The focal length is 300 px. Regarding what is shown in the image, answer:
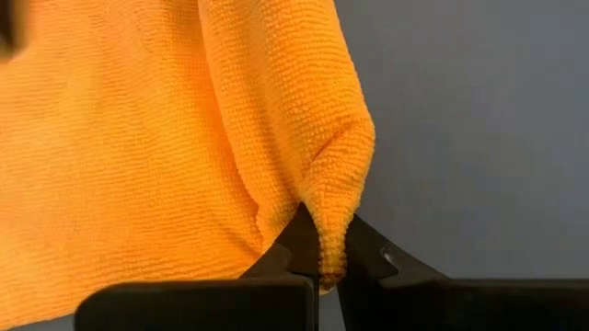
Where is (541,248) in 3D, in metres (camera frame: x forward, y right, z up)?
(0.114, 0.095, -0.031)

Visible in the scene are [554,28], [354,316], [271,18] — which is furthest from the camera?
[554,28]

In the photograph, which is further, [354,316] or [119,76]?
[119,76]

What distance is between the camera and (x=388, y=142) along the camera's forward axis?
0.12 m

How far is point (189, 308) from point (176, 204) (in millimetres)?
79

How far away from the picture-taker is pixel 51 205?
0.352 feet

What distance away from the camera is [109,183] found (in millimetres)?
109

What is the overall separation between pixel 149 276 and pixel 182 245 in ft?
0.06

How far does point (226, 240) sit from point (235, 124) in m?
0.04

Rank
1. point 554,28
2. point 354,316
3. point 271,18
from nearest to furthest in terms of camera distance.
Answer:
point 354,316 → point 271,18 → point 554,28

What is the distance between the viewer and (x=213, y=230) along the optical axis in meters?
0.11

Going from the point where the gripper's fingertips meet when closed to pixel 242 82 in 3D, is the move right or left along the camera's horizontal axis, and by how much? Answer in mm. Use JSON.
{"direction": "left", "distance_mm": 30}

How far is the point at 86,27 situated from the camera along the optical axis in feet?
0.42

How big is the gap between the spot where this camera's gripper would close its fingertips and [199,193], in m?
0.05

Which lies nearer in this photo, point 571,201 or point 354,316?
point 354,316

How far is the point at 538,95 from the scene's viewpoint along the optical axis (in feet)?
0.42

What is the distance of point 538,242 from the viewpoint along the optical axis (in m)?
0.11

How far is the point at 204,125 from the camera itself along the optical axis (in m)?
0.12

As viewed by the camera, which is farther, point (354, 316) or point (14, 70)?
point (14, 70)

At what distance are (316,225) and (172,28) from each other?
108mm

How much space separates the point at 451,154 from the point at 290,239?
8.1 cm

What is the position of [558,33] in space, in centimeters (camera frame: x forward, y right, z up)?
(13.5, 11.9, 6.2)

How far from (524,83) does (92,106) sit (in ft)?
0.59

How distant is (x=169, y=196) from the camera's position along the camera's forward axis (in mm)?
109

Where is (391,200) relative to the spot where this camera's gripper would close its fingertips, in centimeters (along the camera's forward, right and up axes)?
(0.5, 2.6, 0.7)

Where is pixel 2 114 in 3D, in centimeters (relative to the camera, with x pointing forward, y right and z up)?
(11.4, -11.3, 2.1)
